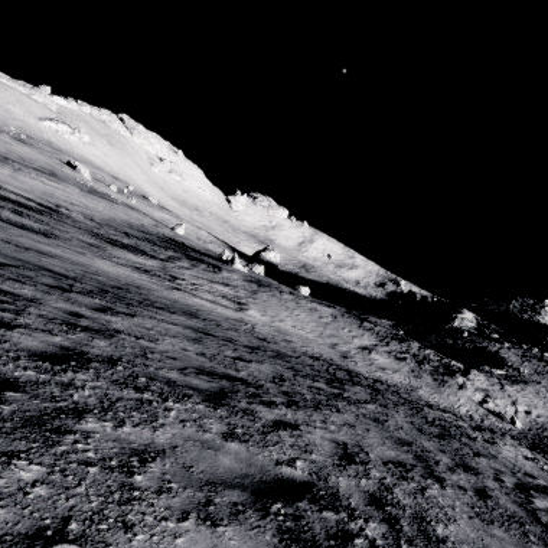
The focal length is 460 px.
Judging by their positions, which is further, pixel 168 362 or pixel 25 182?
pixel 25 182

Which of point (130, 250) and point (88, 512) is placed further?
point (130, 250)

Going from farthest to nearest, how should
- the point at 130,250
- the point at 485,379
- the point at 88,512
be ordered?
the point at 485,379 > the point at 130,250 > the point at 88,512

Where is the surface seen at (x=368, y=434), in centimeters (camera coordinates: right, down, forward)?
(189, 320, 881)

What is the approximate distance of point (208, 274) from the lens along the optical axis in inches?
1163

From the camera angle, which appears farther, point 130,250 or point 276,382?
point 130,250

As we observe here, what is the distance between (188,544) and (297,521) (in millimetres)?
1282

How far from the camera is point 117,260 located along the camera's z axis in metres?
21.1

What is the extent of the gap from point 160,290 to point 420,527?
46.2 ft

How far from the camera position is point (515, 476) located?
36.0 feet

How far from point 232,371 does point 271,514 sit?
540 centimetres

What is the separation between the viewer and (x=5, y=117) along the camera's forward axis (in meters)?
83.7

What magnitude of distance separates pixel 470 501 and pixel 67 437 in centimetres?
634

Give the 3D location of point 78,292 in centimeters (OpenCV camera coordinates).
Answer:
(-415, 44, 1069)

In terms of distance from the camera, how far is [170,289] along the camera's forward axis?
64.5 ft

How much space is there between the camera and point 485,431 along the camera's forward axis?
19.2 meters

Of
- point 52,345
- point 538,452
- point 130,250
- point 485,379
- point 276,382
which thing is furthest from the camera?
point 485,379

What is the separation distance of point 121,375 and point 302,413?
11.3ft

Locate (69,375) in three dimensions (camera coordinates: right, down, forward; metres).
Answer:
(-2.19, 1.14, 5.38)

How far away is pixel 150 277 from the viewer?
67.3 feet

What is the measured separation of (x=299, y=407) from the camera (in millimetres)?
8638

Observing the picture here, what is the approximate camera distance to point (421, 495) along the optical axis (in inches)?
249

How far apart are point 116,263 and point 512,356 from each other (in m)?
43.8
